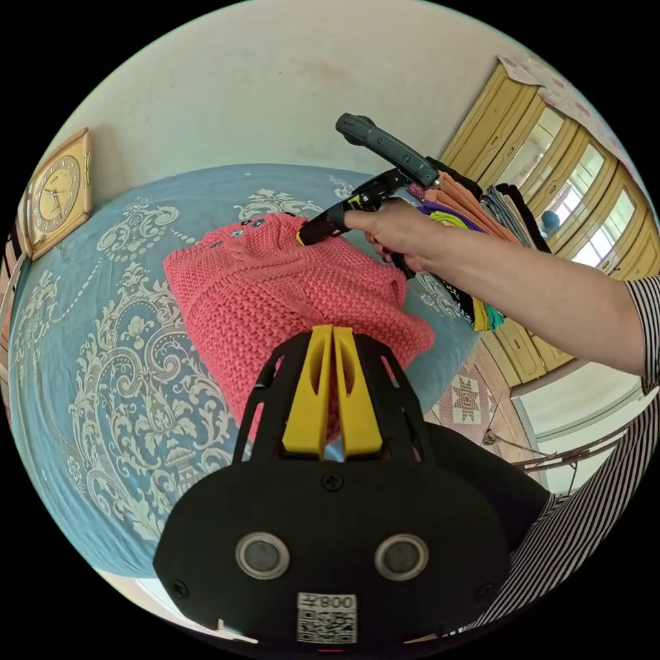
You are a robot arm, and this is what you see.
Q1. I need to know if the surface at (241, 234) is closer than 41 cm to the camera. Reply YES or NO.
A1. YES.

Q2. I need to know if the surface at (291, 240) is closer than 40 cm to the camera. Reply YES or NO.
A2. YES.

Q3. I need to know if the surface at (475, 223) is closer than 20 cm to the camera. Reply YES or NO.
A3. NO.

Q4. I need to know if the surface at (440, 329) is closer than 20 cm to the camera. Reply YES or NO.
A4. NO.

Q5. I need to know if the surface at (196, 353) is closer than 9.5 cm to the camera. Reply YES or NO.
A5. NO.

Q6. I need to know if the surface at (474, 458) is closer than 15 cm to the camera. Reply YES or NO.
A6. NO.

